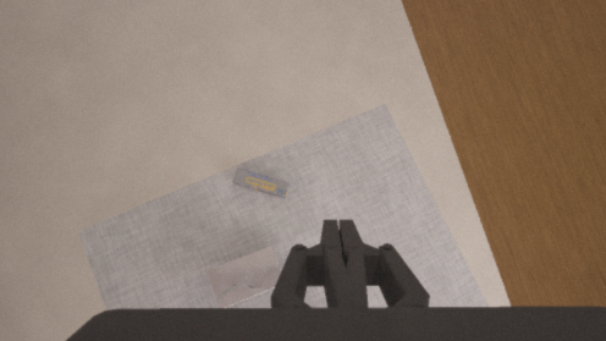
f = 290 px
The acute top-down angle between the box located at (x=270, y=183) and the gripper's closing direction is 16 deg.
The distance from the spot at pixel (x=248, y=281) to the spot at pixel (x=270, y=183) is 108 mm.
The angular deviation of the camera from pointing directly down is 13 deg.
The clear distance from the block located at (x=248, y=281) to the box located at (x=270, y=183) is 53 mm.
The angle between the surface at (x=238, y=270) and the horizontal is 1 deg.
